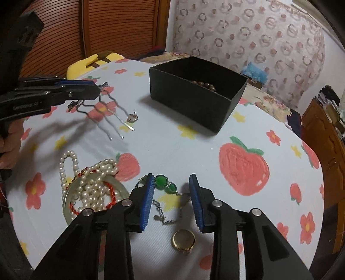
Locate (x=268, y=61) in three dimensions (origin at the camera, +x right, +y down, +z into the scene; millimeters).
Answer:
(1327, -1147, 1167)

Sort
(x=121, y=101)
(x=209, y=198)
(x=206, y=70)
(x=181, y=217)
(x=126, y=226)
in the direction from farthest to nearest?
(x=206, y=70), (x=121, y=101), (x=181, y=217), (x=209, y=198), (x=126, y=226)

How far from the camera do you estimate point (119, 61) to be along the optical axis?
35.4cm

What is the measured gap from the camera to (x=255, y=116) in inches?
8.52

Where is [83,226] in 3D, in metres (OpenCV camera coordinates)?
(-0.049, 0.045, 0.051)

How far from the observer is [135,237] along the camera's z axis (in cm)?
9.5

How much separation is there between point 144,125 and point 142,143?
0.03 meters

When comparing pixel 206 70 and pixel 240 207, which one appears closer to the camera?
pixel 240 207

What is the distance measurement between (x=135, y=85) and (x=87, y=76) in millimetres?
192

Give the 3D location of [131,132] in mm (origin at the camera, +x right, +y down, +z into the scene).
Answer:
(-53, -17, 169)

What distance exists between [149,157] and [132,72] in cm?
25.3

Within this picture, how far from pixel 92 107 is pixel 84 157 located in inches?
4.05

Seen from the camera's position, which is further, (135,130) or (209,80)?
(209,80)

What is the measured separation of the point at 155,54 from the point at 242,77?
1145mm

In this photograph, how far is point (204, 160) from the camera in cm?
15.0

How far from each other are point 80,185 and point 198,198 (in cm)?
10.8

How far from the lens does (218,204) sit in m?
0.07

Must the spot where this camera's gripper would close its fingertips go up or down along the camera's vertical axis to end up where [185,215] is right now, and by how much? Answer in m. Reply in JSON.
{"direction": "down", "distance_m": 0.029}

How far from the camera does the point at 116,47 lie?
0.74 m

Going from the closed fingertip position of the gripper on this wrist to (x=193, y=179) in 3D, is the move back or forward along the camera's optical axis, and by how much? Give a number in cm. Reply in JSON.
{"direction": "back", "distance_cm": 1.8}

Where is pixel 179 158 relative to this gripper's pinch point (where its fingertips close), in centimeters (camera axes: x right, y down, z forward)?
(0.7, -2.1, 2.0)

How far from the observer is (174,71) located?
22.0cm

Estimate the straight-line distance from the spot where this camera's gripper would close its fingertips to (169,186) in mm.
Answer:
6

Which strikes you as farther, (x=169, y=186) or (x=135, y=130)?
(x=135, y=130)

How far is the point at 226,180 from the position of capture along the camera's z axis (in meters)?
0.14

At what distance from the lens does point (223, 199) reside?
123 millimetres

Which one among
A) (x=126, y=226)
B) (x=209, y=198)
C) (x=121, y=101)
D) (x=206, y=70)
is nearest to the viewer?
(x=126, y=226)
